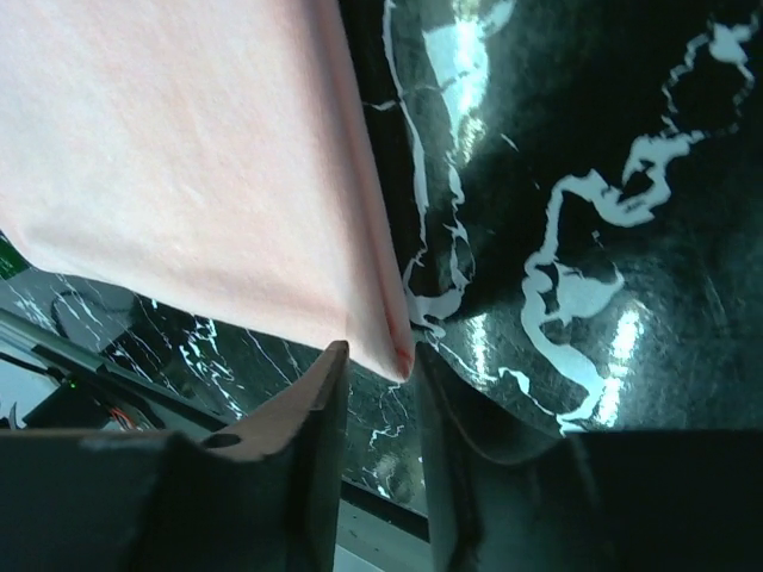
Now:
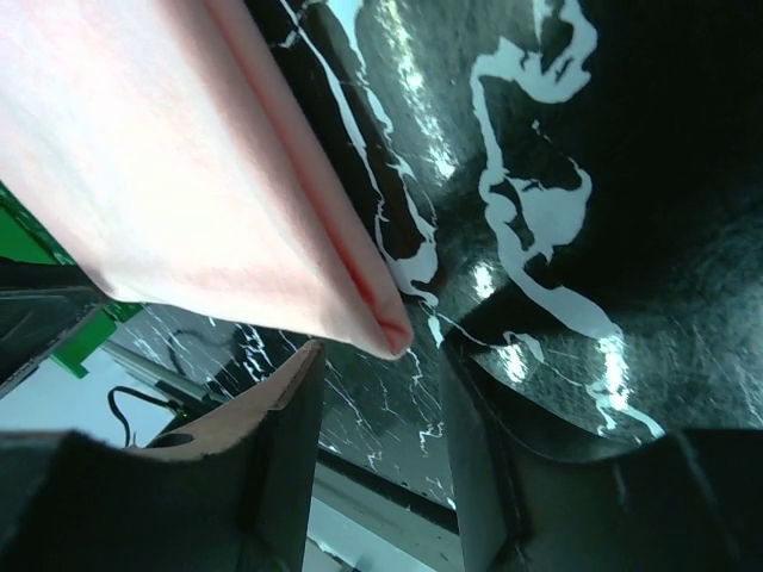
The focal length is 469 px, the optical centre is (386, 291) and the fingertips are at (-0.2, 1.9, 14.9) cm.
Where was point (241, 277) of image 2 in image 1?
[243, 283]
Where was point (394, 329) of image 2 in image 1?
[405, 356]
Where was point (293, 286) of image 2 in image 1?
[308, 304]
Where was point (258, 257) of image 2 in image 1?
[272, 271]
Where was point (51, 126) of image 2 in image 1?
[43, 96]
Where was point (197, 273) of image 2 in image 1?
[185, 270]
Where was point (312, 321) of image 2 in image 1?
[321, 338]
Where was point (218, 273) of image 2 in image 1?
[215, 275]
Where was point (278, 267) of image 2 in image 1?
[295, 284]
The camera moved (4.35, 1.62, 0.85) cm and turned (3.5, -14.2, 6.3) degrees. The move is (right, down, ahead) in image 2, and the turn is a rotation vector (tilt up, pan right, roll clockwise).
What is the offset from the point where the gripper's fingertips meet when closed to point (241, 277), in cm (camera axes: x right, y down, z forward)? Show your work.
In image 1: (243, 283)
Lens distortion: small
Corrected for the turn = (243, 283) rotated by (-3.5, 14.2, -6.3) degrees = (365, 320)
Shift in x = 365 - 241 = 124 px
Pixels from centre = 365 - 386 = -21 px
Depth = (focal length · move right - pixels from centre · move ahead) / shift = (469 · 4.35 - (-21) · 0.85) / 124 = (2040.15 - (-17.85)) / 124 = 2058 / 124 = 16.6 cm
Right of the camera = (x - centre x) · depth / focal length = (241 - 386) · 16.6 / 469 = -5.1 cm
Down from the camera = (y - centre y) · depth / focal length = (277 - 291) · 16.6 / 469 = -0.5 cm
From the fingertips = (right, down, depth) - fingertips = (-5.1, -0.5, 16.6) - (-0.2, 1.9, 14.9) = (-4.9, -2.4, 1.7) cm
Between the fingers? no
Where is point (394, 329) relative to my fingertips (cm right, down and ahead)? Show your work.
In image 1: (405, 356)
Lens distortion: small
Corrected for the turn = (405, 356) rotated by (-3.5, 14.2, -6.3) degrees = (535, 380)
Shift in x = 535 - 394 = 141 px
Pixels from centre = 535 - 386 = 149 px
Depth = (focal length · move right - pixels from centre · move ahead) / shift = (469 · 4.35 - 149 · 0.85) / 141 = (2040.15 - 126.65) / 141 = 1913.5 / 141 = 13.6 cm
Right of the camera = (x - centre x) · depth / focal length = (394 - 386) · 13.6 / 469 = 0.2 cm
Down from the camera = (y - centre y) · depth / focal length = (329 - 291) · 13.6 / 469 = 1.1 cm
From the fingertips = (right, down, depth) - fingertips = (0.2, 1.1, 13.6) - (-0.2, 1.9, 14.9) = (0.4, -0.8, -1.3) cm
Between the fingers? maybe
